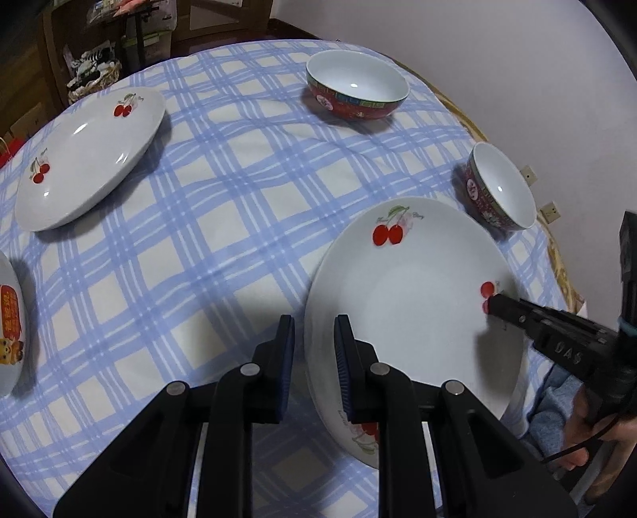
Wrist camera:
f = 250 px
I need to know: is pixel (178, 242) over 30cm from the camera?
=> No
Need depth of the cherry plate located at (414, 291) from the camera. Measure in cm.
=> 17cm
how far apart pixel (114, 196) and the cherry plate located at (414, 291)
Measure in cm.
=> 24cm
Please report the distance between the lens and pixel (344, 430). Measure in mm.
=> 108mm
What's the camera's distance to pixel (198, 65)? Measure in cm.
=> 22cm
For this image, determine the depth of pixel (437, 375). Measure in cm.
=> 15cm
